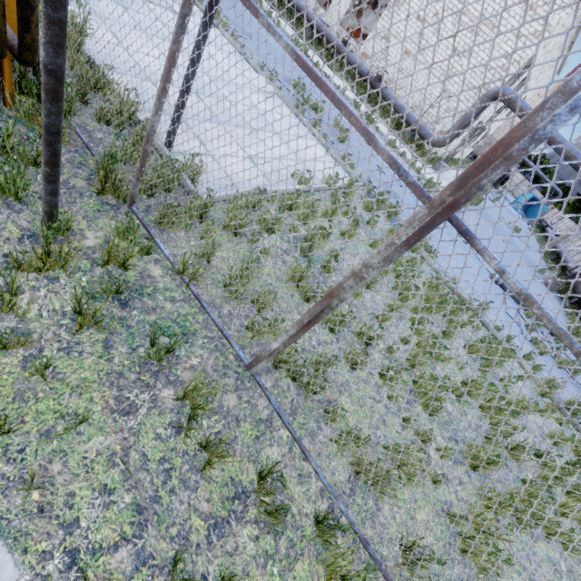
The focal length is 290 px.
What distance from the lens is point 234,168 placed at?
5.43 meters

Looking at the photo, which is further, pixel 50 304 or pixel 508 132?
pixel 50 304

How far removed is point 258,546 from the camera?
2328 mm

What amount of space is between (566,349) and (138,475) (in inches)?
569

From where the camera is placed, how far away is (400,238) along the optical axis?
166cm

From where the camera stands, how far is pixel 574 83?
3.53 feet

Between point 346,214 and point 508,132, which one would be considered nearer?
point 508,132

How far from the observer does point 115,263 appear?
301cm

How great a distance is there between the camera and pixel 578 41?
76.2 feet

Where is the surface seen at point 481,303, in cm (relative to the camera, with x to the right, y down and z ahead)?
(554, 38, 842)

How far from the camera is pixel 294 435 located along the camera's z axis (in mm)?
2998

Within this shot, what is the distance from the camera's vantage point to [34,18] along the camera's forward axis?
7.46ft

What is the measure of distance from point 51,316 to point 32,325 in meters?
0.14

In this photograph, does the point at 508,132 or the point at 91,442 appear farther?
the point at 91,442

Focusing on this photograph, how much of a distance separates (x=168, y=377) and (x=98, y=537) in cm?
114

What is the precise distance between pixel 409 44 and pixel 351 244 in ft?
81.1

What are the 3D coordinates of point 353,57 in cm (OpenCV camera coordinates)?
(445, -1643, 2050)

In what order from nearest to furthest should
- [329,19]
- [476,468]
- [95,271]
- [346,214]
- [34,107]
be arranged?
[95,271]
[34,107]
[476,468]
[346,214]
[329,19]

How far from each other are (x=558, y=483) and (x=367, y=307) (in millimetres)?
4964

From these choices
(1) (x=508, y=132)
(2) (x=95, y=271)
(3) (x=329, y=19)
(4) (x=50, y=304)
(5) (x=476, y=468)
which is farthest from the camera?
(3) (x=329, y=19)

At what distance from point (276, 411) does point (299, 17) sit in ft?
105

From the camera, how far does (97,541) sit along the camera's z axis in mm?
1872

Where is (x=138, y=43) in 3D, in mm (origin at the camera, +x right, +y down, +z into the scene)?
(-3216, -5232, 6145)
